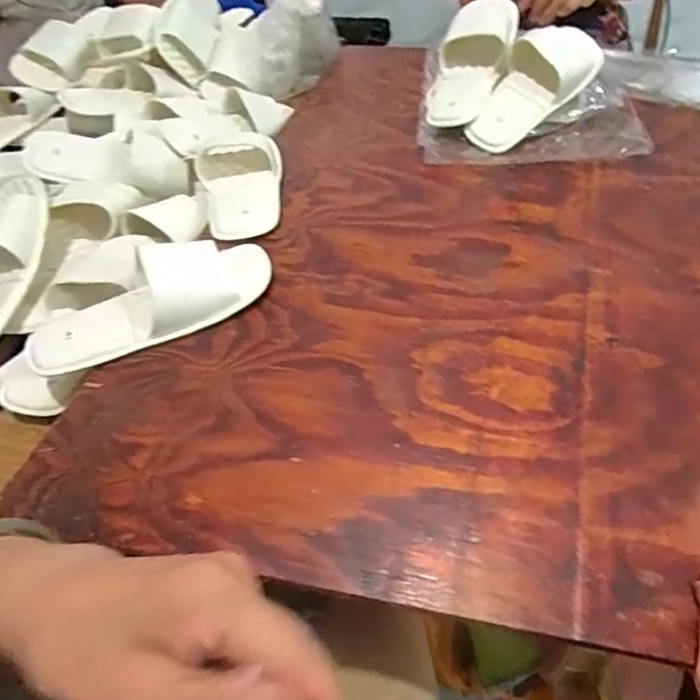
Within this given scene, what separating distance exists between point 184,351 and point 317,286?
14.2cm

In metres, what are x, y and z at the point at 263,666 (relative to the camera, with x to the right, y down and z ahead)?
(-0.029, 0.111, 0.193)

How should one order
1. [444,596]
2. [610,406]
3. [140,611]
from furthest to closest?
[610,406], [444,596], [140,611]

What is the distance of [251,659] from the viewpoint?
19.4 cm

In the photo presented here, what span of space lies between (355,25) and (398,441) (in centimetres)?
94.0

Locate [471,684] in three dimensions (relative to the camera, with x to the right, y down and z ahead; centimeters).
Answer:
(19.8, 53.8, 83.4)

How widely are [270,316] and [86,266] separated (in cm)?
24.1

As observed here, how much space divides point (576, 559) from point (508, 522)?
52mm

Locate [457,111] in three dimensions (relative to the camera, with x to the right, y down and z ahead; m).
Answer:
(0.148, -0.325, 0.709)

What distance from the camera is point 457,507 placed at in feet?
1.267

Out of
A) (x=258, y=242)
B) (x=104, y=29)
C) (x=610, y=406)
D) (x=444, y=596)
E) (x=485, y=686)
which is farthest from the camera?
(x=104, y=29)

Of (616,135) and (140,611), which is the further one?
(616,135)

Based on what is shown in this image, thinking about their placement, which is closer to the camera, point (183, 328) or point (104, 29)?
point (183, 328)

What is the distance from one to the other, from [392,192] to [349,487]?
0.386m

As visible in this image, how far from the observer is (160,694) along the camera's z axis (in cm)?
19.2

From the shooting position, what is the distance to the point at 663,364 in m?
0.433

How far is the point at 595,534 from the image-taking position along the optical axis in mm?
353

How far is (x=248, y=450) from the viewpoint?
0.449 metres

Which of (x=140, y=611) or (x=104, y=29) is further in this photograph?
(x=104, y=29)

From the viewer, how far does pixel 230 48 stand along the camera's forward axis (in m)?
0.976

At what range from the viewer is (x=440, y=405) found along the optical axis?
0.444m

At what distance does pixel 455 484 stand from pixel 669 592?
0.525 ft

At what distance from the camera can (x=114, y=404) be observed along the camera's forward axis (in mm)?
504
